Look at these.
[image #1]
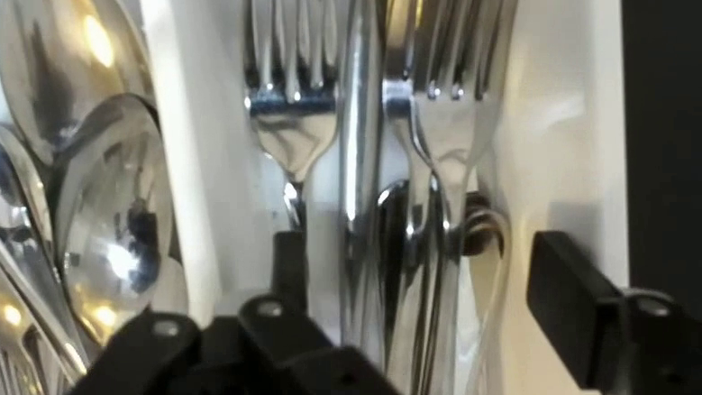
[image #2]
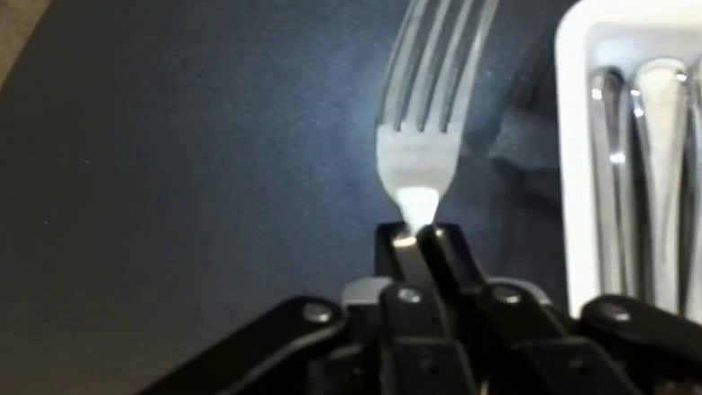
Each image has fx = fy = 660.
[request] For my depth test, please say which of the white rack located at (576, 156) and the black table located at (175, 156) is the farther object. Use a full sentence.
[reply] Between the black table located at (175, 156) and the white rack located at (576, 156), the one that lies farther from the camera is the black table.
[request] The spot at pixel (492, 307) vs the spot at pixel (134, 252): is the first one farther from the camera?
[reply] No.
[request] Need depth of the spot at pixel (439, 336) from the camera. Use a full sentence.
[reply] Measured from the camera, the spot at pixel (439, 336) is 4.4in away.
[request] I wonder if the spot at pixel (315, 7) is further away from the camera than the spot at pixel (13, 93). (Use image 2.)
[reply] No.
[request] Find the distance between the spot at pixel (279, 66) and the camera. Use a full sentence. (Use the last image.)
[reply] The range from the camera to the spot at pixel (279, 66) is 13.3in.
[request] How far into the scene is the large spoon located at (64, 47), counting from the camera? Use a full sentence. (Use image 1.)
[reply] The camera is separated from the large spoon located at (64, 47) by 6.4in.
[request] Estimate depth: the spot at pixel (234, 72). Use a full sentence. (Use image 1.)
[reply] Judging by eye, the spot at pixel (234, 72) is 7.2in from the camera.
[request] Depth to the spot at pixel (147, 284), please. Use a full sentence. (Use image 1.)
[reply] Measured from the camera, the spot at pixel (147, 284) is 7.3in away.
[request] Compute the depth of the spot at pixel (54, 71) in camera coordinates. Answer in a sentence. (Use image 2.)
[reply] The distance from the camera to the spot at pixel (54, 71) comes out to 14.7in.
